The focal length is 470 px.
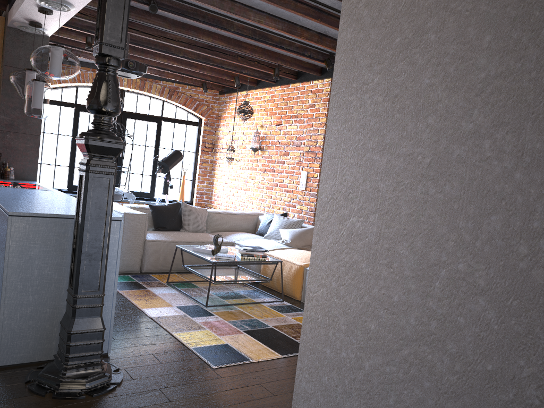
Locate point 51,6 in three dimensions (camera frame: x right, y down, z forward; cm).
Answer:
(-185, -168, 394)

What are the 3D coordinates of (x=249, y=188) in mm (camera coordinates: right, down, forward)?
(-354, -301, 7560)

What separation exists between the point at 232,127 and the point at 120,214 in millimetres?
3580

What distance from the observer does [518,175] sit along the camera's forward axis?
558mm

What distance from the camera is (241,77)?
732 cm

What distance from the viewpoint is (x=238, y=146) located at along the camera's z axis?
7.93 m

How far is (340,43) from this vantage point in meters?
0.82

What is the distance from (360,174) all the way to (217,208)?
768 cm

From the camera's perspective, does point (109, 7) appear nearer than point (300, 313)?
Yes

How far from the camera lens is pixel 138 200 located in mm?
8462

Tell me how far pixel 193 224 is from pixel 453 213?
17.6 feet

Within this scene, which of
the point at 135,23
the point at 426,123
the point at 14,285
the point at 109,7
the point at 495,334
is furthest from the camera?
the point at 135,23

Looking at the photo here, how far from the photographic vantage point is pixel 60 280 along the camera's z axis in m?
2.63

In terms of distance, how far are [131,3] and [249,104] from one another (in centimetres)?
324

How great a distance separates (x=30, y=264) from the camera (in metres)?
2.53

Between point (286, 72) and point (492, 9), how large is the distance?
616cm

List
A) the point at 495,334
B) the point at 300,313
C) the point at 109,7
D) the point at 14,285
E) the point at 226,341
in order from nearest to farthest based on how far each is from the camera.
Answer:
the point at 495,334
the point at 109,7
the point at 14,285
the point at 226,341
the point at 300,313

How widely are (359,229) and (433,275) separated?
150 millimetres

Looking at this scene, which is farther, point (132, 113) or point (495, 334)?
point (132, 113)

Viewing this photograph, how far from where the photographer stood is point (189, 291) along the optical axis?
4506 mm

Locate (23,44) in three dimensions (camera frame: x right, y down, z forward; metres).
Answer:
(-2.61, -1.71, 4.96)

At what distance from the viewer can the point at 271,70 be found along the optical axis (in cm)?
640

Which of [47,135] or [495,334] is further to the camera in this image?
[47,135]
